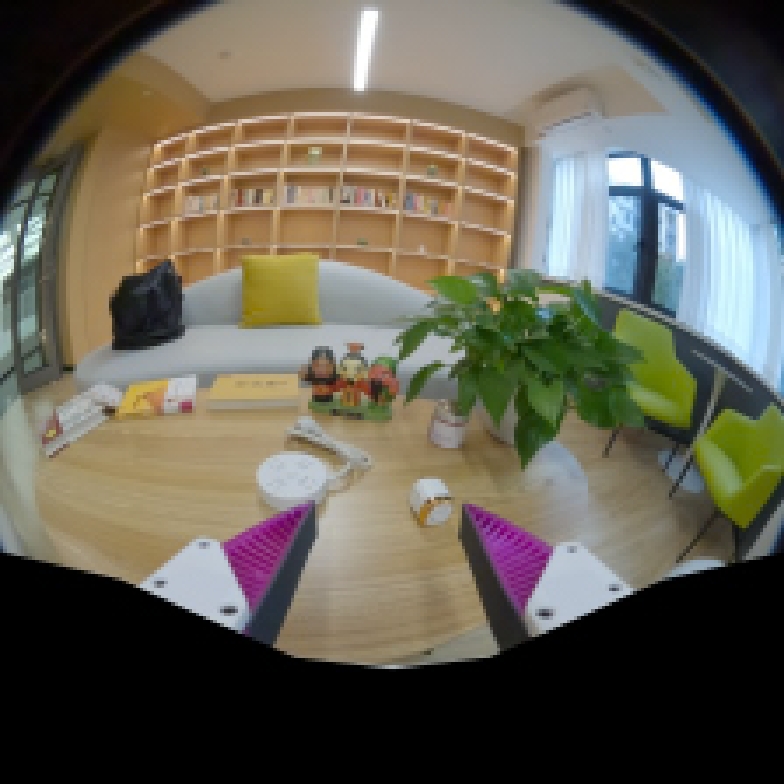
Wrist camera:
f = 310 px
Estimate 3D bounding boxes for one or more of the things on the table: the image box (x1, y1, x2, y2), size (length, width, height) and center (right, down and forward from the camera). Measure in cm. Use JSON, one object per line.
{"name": "small white jar", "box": [410, 480, 452, 525], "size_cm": [4.8, 3.9, 4.9], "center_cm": [4.8, 14.9, 38.4]}

